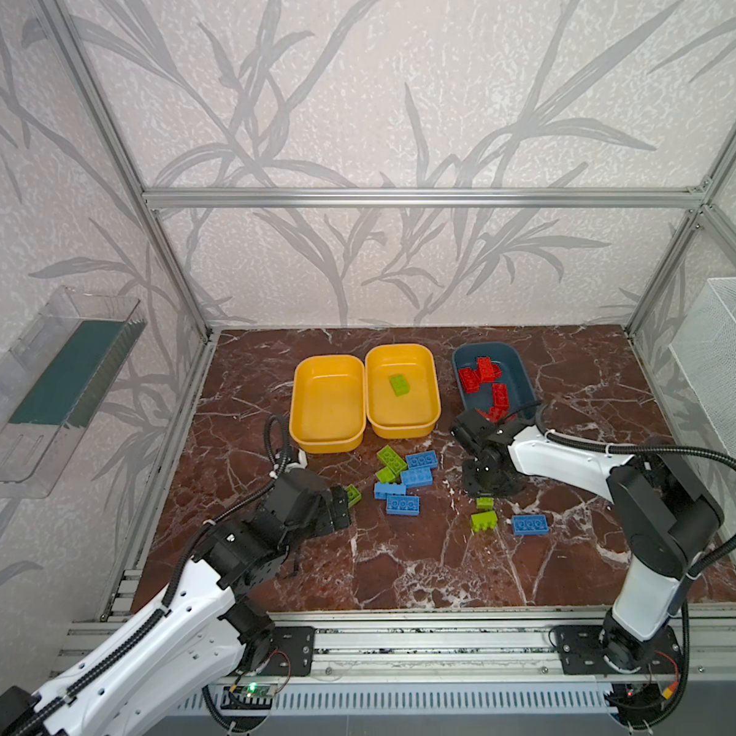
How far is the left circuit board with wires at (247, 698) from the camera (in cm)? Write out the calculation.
True span ≈ 8.0 cm
Endpoints: (221, 698), (273, 698)
Apparent span = 273 − 221 = 52 px
Focal length ≈ 450 px
Depth = focal length × true span ÷ apparent span = 450 × 8.0 ÷ 52 = 69.2 cm
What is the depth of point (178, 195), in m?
0.948
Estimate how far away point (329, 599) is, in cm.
80.9
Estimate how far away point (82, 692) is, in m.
0.420
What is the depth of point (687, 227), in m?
1.006
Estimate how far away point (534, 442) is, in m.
0.639
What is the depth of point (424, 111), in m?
0.852
